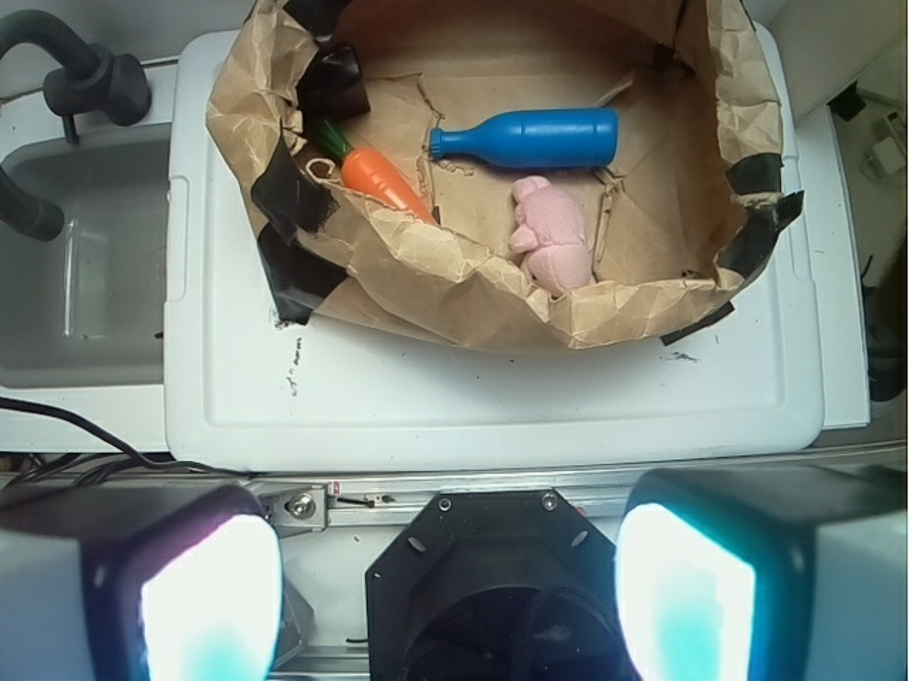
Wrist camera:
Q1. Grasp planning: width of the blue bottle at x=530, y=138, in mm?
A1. 35 mm

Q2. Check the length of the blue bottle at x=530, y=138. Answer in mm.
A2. 114 mm

